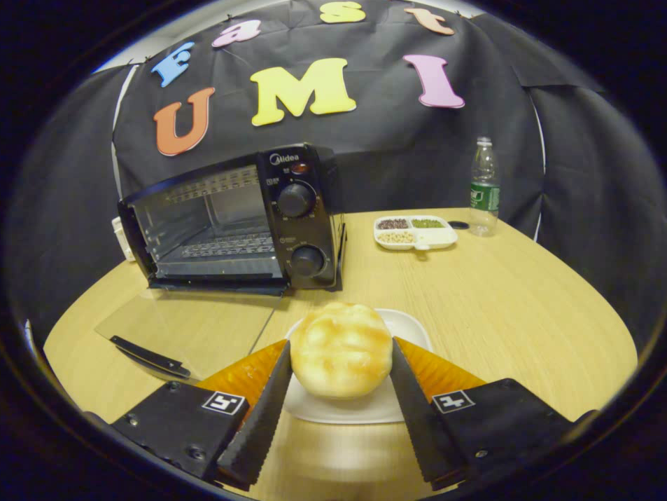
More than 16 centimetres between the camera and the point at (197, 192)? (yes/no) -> Yes.
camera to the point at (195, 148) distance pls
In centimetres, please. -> 64.0 centimetres.
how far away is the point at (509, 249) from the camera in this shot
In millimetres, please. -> 329 millimetres.
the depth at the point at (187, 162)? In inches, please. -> 26.2 inches.
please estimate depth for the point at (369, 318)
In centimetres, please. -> 13.7 centimetres.
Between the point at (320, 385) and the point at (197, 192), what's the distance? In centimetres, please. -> 35.8 centimetres.
